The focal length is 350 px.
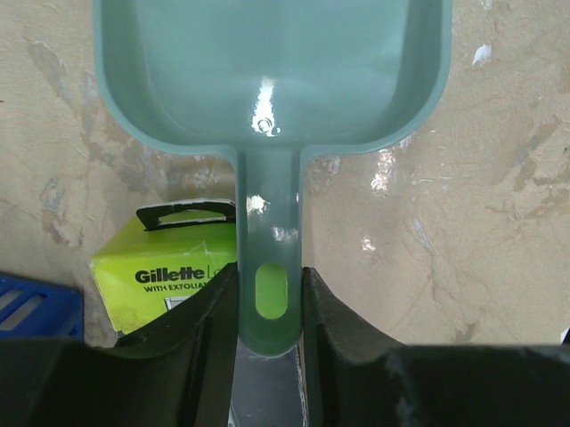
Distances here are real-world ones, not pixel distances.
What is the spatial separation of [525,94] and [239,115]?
5.83 inches

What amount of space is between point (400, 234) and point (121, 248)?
158 mm

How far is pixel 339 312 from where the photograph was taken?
9.3 centimetres

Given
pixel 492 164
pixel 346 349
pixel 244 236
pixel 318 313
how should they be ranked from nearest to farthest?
1. pixel 346 349
2. pixel 318 313
3. pixel 244 236
4. pixel 492 164

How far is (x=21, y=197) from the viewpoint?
21.1cm

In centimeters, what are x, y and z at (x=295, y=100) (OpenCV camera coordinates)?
(0.2, -5.2, 15.4)

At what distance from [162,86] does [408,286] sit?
18.7 centimetres

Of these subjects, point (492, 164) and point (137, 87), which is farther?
point (492, 164)

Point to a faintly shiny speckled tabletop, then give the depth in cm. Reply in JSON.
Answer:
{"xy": [481, 178], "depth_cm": 19.8}

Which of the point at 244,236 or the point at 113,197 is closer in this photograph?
the point at 244,236

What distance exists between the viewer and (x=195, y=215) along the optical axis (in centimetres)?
18.0

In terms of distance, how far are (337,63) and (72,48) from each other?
0.14 metres

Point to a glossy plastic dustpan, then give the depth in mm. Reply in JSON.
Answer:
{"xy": [267, 71], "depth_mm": 152}

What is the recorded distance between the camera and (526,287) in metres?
0.23

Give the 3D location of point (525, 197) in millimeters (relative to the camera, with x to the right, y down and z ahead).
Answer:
(137, -11, 202)

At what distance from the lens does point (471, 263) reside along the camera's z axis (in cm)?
22.0

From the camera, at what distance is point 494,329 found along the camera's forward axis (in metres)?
0.24

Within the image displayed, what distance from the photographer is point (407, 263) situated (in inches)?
8.74

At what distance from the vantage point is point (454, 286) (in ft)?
0.75
